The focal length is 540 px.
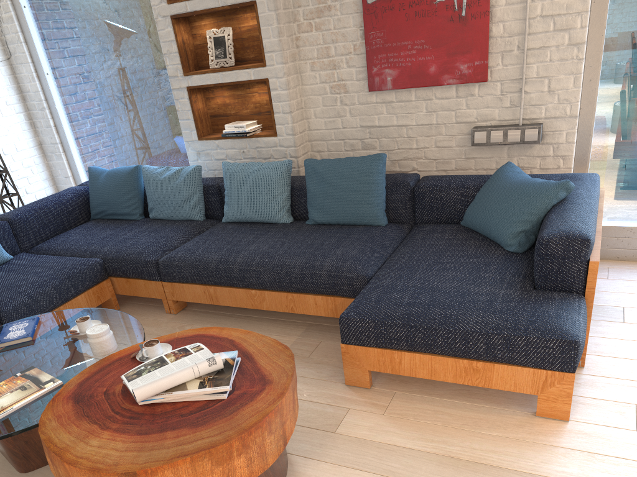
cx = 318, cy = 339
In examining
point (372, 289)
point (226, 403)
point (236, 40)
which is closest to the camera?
point (226, 403)

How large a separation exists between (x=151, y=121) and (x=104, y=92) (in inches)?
19.2

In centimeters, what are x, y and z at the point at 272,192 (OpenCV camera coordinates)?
(-30, -96, 352)

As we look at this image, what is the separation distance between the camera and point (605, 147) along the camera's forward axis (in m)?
3.21

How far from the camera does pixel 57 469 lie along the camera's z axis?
70.8 inches

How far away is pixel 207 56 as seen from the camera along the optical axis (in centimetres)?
388

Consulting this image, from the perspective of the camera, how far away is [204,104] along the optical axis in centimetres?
406

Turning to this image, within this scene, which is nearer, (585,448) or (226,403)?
(226,403)

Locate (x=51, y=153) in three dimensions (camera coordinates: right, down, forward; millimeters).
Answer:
(-2468, -1722, 5022)

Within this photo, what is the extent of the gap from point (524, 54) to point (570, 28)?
0.25 metres

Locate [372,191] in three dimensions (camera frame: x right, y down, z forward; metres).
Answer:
(0.33, -0.88, 3.24)

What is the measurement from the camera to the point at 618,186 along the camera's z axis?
3.29 m

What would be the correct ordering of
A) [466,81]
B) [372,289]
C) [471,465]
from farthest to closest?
[466,81], [372,289], [471,465]

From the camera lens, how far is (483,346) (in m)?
2.20

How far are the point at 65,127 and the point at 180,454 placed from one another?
4347 millimetres

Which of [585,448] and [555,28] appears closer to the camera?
[585,448]

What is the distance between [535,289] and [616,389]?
552mm

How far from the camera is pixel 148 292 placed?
3579 mm

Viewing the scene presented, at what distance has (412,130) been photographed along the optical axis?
3543mm

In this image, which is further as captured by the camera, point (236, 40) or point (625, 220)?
point (236, 40)

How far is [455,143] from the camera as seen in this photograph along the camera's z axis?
11.4ft

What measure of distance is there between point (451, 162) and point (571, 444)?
6.96 ft

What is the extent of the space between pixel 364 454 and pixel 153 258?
199 centimetres
